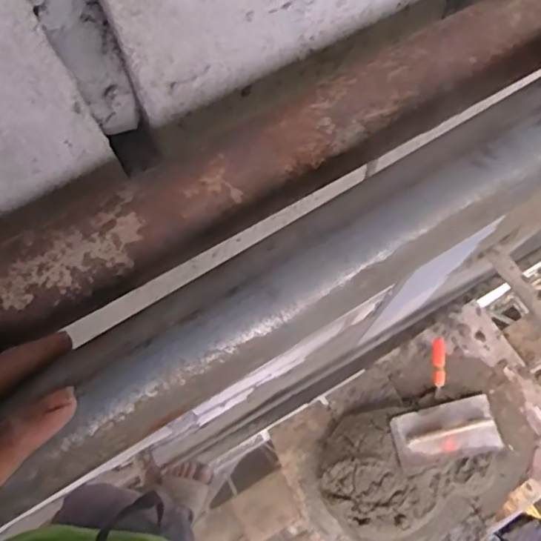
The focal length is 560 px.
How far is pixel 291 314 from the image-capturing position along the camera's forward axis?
233 millimetres

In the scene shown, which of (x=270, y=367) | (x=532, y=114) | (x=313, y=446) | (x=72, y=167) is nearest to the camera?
(x=532, y=114)

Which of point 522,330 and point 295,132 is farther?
point 522,330

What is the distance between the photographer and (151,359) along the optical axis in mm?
222

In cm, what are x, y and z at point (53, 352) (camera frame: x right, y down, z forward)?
(-9.0, 3.4, 23.5)

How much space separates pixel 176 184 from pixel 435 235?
118 mm

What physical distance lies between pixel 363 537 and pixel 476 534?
31.6cm

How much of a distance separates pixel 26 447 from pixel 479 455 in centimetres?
162.8

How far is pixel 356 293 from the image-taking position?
24.5 centimetres

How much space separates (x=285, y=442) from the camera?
1.671 m

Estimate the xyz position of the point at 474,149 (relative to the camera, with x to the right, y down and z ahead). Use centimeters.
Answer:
(8.9, -5.3, 24.6)

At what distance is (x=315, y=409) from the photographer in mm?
1691

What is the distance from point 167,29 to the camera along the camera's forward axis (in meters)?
0.248

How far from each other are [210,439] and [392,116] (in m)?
1.616

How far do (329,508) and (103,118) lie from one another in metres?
1.509

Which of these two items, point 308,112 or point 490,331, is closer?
point 308,112

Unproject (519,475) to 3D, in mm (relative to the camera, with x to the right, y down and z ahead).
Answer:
(714, 588, 1621)

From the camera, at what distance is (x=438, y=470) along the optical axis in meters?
1.581

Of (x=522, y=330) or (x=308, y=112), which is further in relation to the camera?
(x=522, y=330)

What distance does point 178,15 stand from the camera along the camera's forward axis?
0.805 feet

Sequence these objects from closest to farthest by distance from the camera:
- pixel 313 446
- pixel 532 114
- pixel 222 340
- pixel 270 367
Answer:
pixel 222 340 → pixel 532 114 → pixel 270 367 → pixel 313 446

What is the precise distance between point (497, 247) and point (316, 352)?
532 mm

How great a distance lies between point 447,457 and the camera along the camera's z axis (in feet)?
5.219
